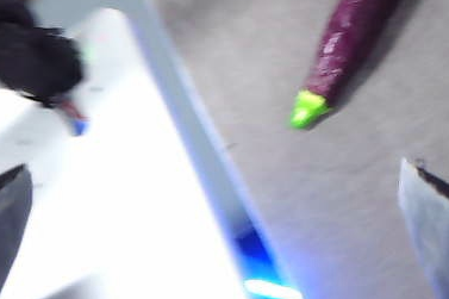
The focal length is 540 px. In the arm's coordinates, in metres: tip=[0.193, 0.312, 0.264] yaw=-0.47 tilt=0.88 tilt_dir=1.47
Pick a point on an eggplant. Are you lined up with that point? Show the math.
Eggplant: pixel (357, 18)
Spot straight below the gripper: (379, 266)
Gap right in the picture ≈ 0.010 m, after correcting for the viewing angle (in raw pixels, the point is left of the landing spot)
Gap up in the picture ≈ 0.162 m
Picture right, in the arm's axes = (cos(yaw), sin(yaw)) = (cos(-0.47), sin(-0.47)) = (0.892, -0.453)
Picture up, in the arm's axes = (-sin(yaw), cos(yaw)) = (0.453, 0.892)
Move = gap right · picture right + gap up · picture up = 0.010 · (0.892, -0.453) + 0.162 · (0.453, 0.892) = (0.082, 0.140) m
Target = tip + move = (0.193, 0.312) + (0.082, 0.140) = (0.275, 0.452) m
Distance to move = √(0.082² + 0.140²) = 0.162 m
Lined up (within 0.02 m)? 0.162 ≥ 0.02, so no
